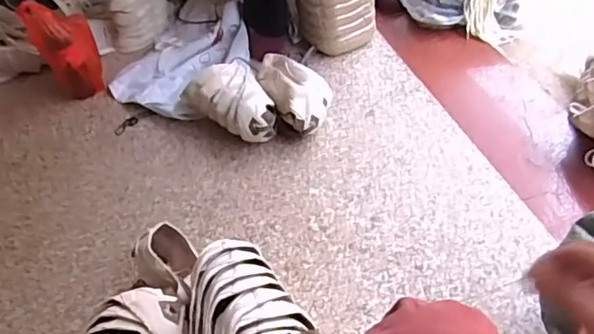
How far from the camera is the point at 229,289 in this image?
85.8cm

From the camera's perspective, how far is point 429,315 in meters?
0.465

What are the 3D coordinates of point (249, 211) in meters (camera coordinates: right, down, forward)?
(-0.100, 0.094, 1.147)

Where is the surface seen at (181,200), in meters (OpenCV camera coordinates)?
(-0.256, 0.074, 1.209)

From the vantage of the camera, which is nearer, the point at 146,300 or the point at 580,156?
the point at 146,300

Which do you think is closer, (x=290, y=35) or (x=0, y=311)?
(x=0, y=311)

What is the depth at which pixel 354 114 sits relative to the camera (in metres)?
1.310

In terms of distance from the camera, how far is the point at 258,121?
3.907 ft

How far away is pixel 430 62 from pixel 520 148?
41.8 centimetres

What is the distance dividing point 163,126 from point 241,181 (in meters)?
0.317

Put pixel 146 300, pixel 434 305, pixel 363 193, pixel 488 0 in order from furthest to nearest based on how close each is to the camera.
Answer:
pixel 488 0 > pixel 363 193 > pixel 146 300 > pixel 434 305

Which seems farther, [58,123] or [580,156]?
[58,123]

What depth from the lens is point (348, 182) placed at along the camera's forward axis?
1.155m

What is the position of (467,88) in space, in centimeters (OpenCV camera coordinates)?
(41.7, -19.1, 135.2)

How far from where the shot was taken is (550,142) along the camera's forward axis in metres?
1.148

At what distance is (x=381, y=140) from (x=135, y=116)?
652 mm

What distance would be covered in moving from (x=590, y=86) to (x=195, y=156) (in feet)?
2.789

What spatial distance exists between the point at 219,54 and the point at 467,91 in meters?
0.682

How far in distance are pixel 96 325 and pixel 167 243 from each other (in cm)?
22.2

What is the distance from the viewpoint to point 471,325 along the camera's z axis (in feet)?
1.539

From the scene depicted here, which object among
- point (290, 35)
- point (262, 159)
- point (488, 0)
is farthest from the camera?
point (290, 35)

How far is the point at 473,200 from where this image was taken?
42.11 inches

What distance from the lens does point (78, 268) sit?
1.096 m
